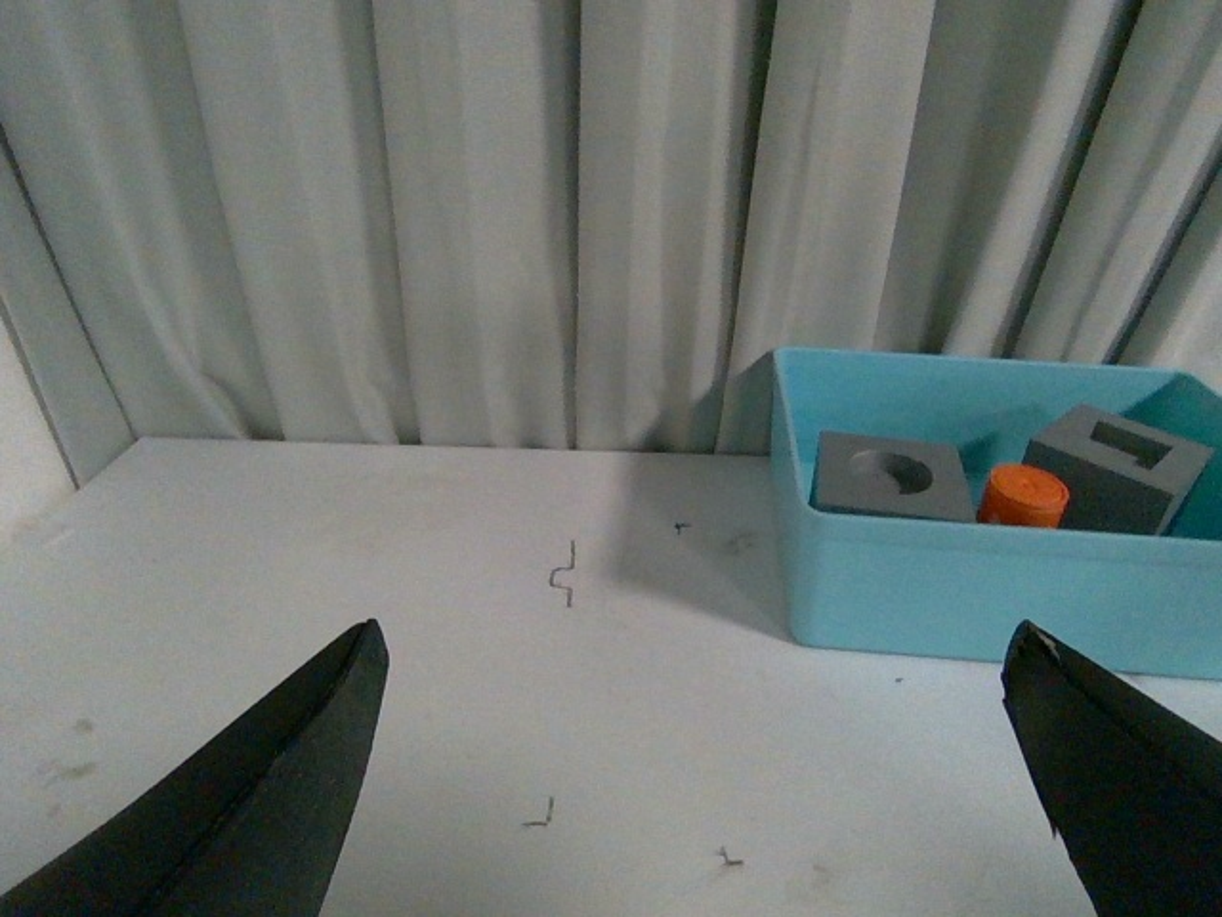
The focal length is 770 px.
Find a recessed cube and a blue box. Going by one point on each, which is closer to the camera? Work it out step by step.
Recessed cube: at (871, 476), depth ≈ 48.8 cm
Blue box: at (919, 587), depth ≈ 43.0 cm
Comparison: 43.0 < 48.8
Closer to the camera: blue box
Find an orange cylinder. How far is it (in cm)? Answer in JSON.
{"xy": [1024, 495], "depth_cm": 46.4}
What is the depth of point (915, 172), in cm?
53.9
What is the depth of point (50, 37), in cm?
48.3
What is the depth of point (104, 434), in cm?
63.7
